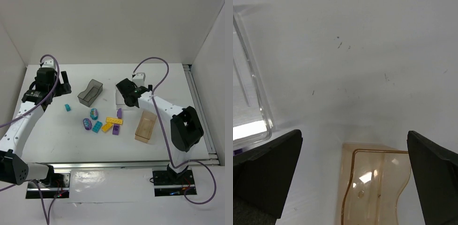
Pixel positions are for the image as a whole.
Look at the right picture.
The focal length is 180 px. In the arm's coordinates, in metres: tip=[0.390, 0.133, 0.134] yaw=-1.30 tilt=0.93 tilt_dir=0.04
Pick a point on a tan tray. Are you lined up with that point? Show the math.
Tan tray: at (375, 187)
Spot straight below the gripper: (332, 126)
Offset right in the image ≈ 0.069 m
Offset up in the image ≈ -0.097 m
Image right, in the arm's axes = (cos(yaw), sin(yaw)) = (cos(-1.30), sin(-1.30)) = (0.267, -0.964)
Image up, in the arm's axes = (-sin(yaw), cos(yaw)) = (0.964, 0.267)
Move = offset right · image right + offset up · image up = 0.069 · (0.267, -0.964) + (-0.097) · (0.964, 0.267) = (-0.075, -0.092) m
New position = tip + move = (0.390, 0.133) + (-0.075, -0.092) = (0.315, 0.041) m
Length of the move = √((-0.075)² + (-0.092)²) = 0.119 m
Lined up (within 0.02 m)? 0.119 ≥ 0.02, so no
